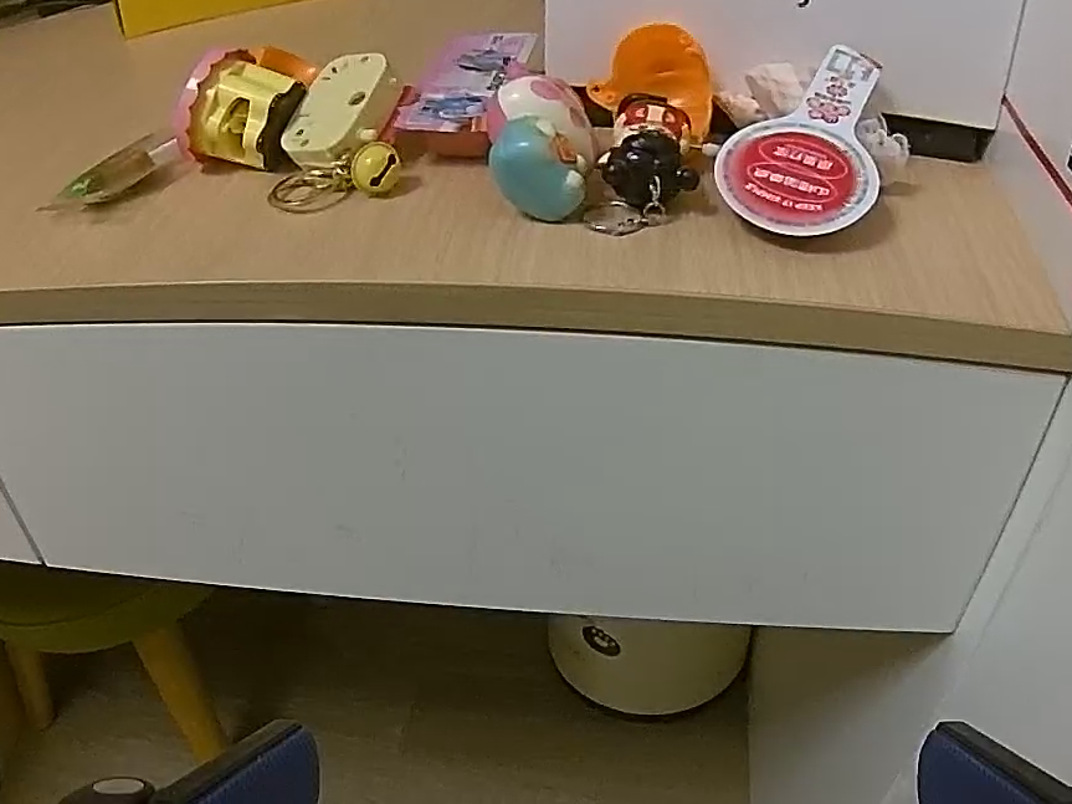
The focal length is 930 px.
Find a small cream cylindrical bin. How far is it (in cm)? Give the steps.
Pixel: (649, 665)
Opposite edges: (554, 663), (740, 674)
Span in the image = sqrt((740 - 554)^2 + (674 - 663)^2) = 186 px
True span ≈ 21.2 cm
Distance from the camera = focal length * true span / span in the image = 930 * 21.2 / 186 = 106.0 cm
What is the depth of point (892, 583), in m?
0.377
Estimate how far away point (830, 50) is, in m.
0.334
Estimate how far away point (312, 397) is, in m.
0.321
